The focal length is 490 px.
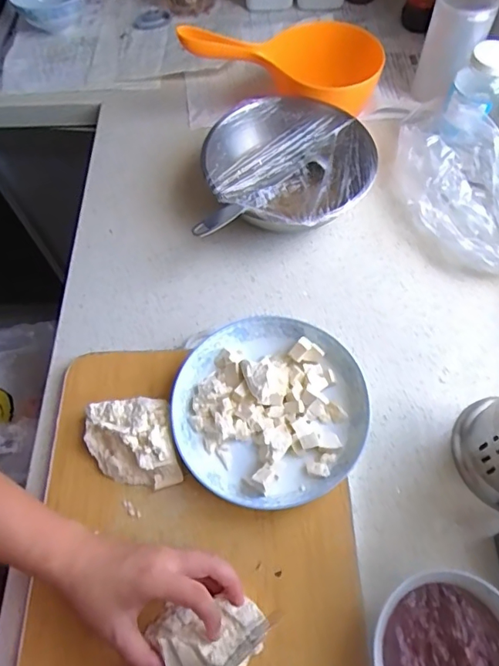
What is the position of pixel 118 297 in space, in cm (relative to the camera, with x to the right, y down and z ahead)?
(-16.1, -4.4, 60.9)

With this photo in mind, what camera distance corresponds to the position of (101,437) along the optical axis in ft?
1.611

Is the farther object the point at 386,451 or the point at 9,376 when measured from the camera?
the point at 9,376

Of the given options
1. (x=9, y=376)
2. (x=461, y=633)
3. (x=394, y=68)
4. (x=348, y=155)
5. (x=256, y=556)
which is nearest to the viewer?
(x=461, y=633)

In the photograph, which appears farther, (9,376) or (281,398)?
(9,376)

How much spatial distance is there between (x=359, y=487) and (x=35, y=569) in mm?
298

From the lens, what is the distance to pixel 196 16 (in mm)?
910

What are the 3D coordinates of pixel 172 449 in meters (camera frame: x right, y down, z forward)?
(-0.074, 0.112, 0.479)

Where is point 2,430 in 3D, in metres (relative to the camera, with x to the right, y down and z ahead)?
(-0.324, 0.127, 0.661)

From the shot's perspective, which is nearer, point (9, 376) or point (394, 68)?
point (9, 376)

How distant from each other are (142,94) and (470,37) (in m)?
0.506

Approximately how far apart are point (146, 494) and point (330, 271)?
34.2cm

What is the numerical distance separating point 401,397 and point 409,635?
0.738ft

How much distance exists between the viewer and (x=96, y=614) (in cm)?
38.6

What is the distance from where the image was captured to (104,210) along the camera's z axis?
0.680 metres

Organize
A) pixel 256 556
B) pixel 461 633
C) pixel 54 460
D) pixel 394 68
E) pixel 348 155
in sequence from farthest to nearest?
pixel 394 68 → pixel 348 155 → pixel 54 460 → pixel 256 556 → pixel 461 633

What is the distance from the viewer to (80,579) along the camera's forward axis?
1.290 feet

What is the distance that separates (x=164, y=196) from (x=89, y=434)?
0.357 meters

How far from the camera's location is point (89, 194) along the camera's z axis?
694mm

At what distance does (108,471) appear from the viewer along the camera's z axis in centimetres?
49.3

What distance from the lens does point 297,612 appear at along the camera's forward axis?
441 millimetres

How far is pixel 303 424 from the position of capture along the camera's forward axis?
1.617 ft

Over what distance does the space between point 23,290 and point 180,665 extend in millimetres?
1177
